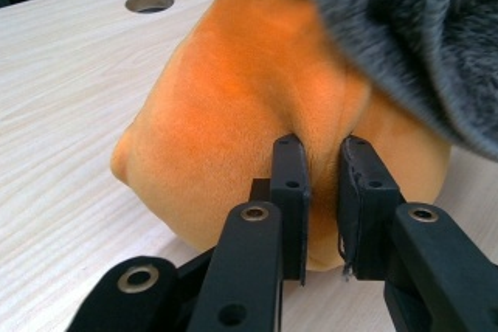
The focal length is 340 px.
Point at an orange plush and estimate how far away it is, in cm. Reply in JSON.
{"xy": [259, 81], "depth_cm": 9.9}
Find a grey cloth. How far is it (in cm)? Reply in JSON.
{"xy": [441, 25], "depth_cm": 9.8}
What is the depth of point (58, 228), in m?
0.177
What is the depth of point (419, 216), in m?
0.071
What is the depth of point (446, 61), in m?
0.119
